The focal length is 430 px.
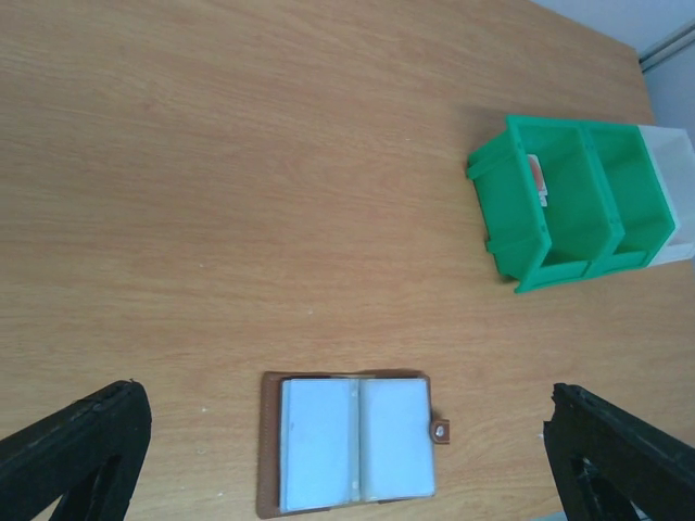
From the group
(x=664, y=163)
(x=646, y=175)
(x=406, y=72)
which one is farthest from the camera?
(x=664, y=163)

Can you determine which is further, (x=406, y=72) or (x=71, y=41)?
(x=406, y=72)

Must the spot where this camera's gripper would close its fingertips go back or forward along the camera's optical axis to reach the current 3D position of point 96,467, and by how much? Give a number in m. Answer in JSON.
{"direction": "back", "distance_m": 0.019}

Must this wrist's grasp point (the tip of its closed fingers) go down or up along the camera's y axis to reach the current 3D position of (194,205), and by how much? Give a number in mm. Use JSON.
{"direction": "up", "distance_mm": 77}

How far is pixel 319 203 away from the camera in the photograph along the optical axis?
404mm

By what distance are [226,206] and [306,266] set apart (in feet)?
0.28

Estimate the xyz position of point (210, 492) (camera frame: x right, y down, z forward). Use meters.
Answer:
(-0.097, 0.169, 0.304)

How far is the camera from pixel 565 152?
1.640ft

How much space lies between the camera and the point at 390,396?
36.5 cm

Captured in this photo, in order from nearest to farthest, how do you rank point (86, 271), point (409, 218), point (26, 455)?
point (26, 455) → point (86, 271) → point (409, 218)

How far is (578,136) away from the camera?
482 mm

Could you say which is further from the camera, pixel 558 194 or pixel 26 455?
pixel 558 194

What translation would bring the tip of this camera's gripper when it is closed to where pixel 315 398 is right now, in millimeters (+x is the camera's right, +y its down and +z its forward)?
(-24, 80, 247)

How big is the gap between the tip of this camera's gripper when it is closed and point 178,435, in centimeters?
25.9

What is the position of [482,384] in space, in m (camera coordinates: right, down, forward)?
(0.141, 0.129, 0.430)

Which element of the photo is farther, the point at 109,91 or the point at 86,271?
the point at 109,91

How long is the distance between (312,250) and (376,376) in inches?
5.02

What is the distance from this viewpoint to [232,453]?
0.32 meters

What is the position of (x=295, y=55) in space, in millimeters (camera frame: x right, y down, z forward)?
(-50, -208, 437)

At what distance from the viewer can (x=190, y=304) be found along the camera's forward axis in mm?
332

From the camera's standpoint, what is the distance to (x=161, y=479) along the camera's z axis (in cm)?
29.3

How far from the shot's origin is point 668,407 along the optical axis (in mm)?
544

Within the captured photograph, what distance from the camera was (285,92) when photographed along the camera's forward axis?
1.379 ft

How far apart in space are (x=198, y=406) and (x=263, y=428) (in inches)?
2.07

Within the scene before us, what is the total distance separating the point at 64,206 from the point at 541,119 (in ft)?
1.51

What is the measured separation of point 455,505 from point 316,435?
0.514 feet

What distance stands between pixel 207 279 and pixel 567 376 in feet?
1.34
